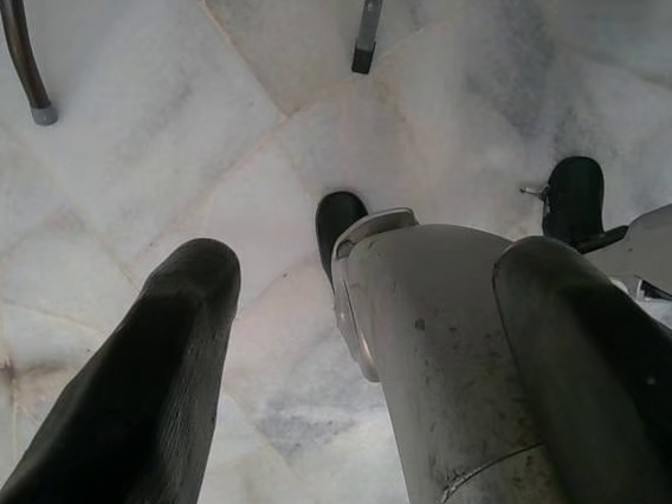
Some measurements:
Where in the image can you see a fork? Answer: I don't see any fork in this image.
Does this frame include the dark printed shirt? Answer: no
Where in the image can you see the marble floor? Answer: (129,160)
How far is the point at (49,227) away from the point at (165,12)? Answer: 300 mm
